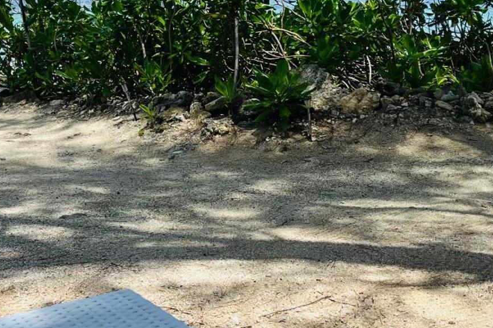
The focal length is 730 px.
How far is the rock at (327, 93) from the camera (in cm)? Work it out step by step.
Opposite edges: (339, 83), (312, 110)
Physical size ≈ 23.2 cm
Apparent size = √((339 - 312)² + (110 - 83)²) = 38 px
Depth = focal length × physical size / apparent size = 730 × 23.2 / 38 = 445.7 cm
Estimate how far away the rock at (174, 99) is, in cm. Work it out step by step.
Opposite edges: (155, 101), (193, 99)
Physical size ≈ 24.1 cm
Apparent size = √((193 - 155)² + (101 - 99)²) = 38 px
Depth = focal length × physical size / apparent size = 730 × 24.1 / 38 = 463.0 cm
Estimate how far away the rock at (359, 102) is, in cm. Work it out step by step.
Opposite edges: (339, 108), (379, 94)
Physical size ≈ 25.1 cm
Apparent size = √((379 - 339)² + (108 - 94)²) = 42 px
Depth = focal length × physical size / apparent size = 730 × 25.1 / 42 = 436.3 cm
